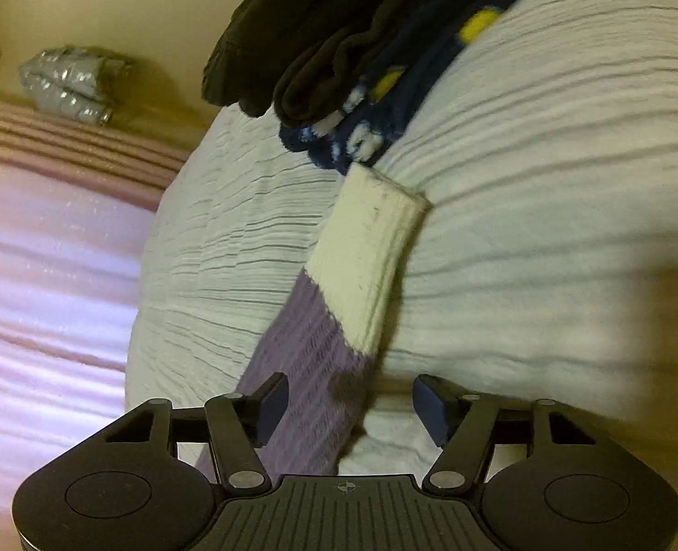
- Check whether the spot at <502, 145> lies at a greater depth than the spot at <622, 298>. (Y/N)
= Y.
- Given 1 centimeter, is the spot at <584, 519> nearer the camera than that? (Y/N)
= N.
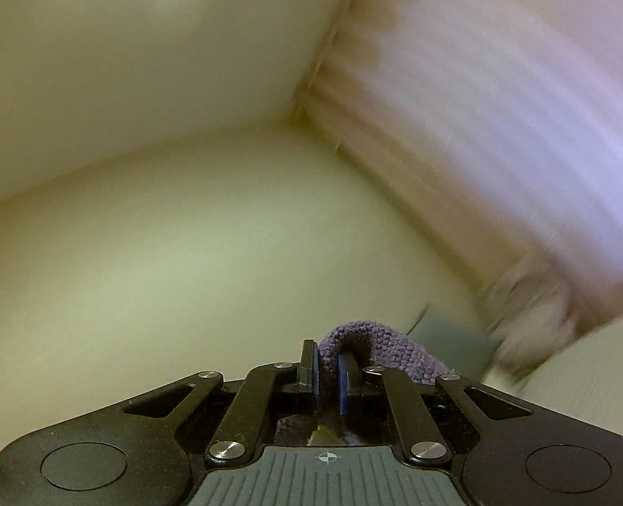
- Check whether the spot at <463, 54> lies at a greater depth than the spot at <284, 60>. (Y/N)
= N.
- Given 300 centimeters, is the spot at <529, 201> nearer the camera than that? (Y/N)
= Y.
